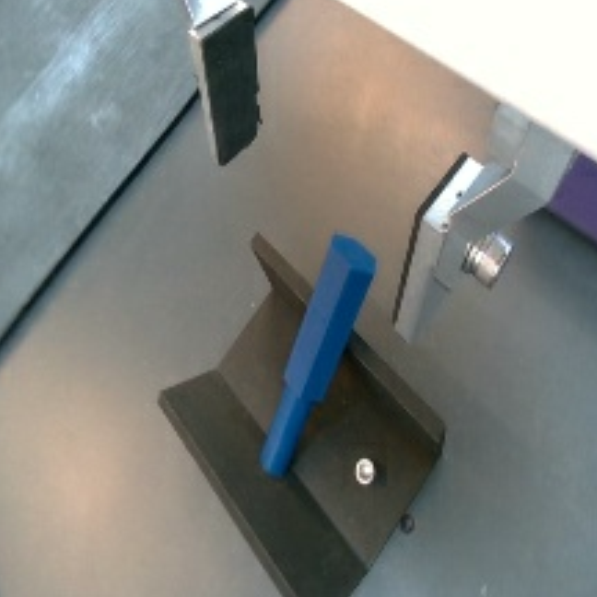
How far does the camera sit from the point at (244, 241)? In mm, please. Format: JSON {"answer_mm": 294}
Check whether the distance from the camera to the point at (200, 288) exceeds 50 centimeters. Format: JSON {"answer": false}
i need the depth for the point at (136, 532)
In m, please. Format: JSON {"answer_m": 0.249}
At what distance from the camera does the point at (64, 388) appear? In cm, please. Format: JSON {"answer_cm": 29.4}
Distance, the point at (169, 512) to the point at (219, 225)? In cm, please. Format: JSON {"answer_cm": 14.5}
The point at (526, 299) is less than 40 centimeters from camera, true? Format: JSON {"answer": true}
